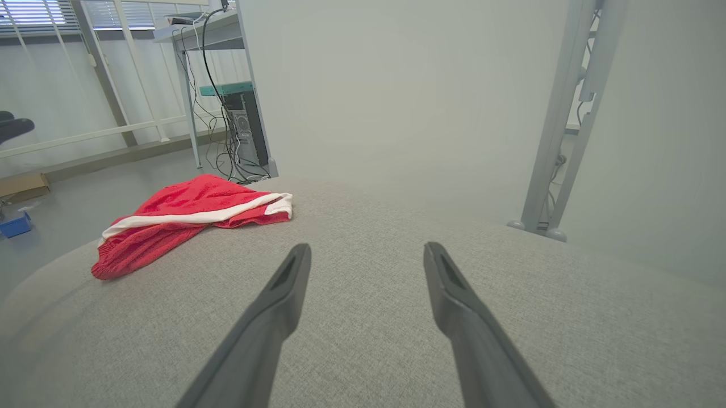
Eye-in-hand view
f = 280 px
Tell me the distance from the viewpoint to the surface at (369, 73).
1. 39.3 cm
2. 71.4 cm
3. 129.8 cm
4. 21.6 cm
2

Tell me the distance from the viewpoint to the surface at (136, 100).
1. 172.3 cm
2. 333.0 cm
1

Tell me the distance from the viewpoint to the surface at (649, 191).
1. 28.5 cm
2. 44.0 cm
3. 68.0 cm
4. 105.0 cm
2

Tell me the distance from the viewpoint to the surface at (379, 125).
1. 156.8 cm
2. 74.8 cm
2

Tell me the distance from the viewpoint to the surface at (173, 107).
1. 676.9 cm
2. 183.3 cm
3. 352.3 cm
2

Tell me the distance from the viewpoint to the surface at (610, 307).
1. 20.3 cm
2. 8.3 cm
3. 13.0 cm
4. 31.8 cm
1

